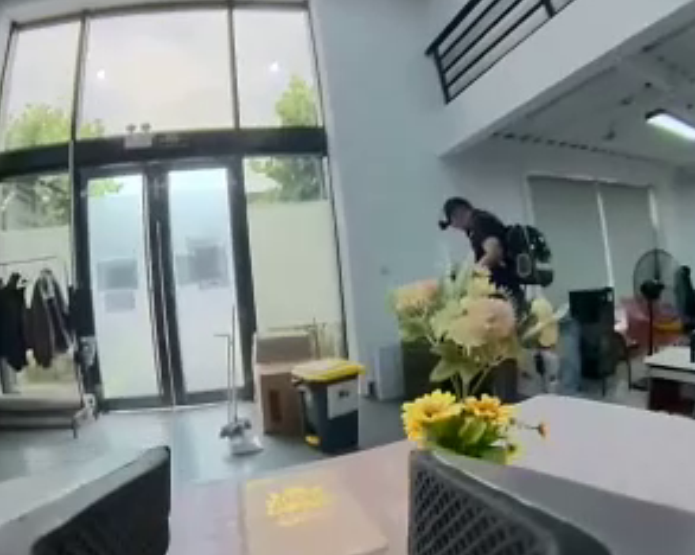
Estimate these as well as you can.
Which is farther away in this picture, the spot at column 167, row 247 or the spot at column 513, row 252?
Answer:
spot at column 167, row 247
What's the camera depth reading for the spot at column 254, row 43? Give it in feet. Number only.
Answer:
11.1
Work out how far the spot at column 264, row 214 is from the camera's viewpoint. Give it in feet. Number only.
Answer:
10.9
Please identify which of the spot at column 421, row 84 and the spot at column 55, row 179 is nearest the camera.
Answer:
spot at column 55, row 179
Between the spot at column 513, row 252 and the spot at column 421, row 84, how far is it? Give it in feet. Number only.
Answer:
7.7
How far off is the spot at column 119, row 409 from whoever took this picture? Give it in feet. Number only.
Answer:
9.1
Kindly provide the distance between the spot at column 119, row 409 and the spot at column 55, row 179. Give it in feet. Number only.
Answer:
7.5
